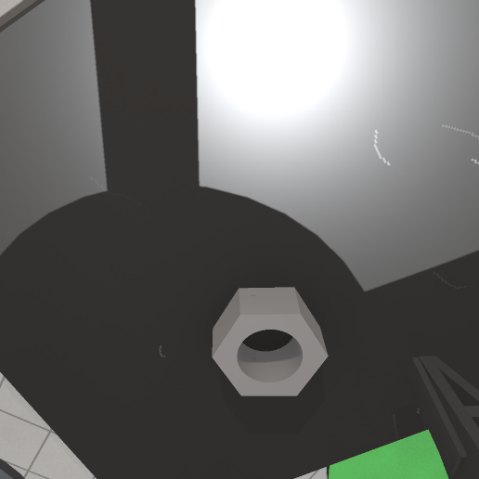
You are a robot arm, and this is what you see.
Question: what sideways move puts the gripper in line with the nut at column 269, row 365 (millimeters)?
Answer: 18 mm right.

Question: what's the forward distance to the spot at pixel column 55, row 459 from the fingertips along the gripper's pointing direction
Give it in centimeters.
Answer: ~5.9 cm.

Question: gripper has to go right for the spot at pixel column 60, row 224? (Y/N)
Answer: N.

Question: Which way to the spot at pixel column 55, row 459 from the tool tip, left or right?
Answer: Left.

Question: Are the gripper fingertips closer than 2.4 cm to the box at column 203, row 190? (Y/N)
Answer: N.

